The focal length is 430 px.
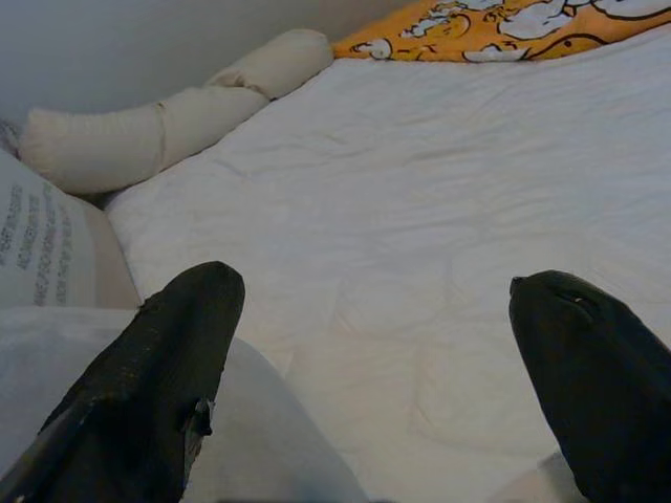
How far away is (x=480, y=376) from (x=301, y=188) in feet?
1.37

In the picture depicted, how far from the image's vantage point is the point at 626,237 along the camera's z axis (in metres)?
0.39

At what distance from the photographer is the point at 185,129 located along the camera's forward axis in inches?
35.35

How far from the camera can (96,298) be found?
49.6 centimetres

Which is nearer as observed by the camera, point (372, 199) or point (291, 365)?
point (291, 365)

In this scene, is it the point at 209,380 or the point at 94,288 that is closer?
the point at 209,380

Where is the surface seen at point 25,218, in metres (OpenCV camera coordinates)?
(-0.390, -0.044, 0.522)

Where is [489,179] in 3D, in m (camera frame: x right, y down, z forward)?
(0.182, -0.091, 0.522)

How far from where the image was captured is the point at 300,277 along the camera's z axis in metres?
0.50

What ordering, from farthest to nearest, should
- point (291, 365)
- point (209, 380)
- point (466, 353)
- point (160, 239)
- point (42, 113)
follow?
point (42, 113), point (160, 239), point (291, 365), point (466, 353), point (209, 380)

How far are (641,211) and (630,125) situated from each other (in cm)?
16.3

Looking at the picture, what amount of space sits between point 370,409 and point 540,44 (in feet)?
2.27

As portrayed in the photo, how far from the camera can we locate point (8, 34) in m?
0.84

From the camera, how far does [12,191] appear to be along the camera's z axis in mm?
563

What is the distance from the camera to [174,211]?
754mm

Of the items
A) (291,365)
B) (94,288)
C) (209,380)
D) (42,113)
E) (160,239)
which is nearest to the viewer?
(209,380)

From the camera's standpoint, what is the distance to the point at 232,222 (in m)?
0.65

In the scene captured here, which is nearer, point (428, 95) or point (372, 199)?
point (372, 199)

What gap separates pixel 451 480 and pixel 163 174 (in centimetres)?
81.2

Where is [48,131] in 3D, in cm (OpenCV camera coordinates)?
(-57.0, -24.0, 82.3)

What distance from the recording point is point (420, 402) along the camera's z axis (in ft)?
1.10

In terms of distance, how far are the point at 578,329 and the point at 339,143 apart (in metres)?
0.69

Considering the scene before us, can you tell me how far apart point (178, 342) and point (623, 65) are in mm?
750
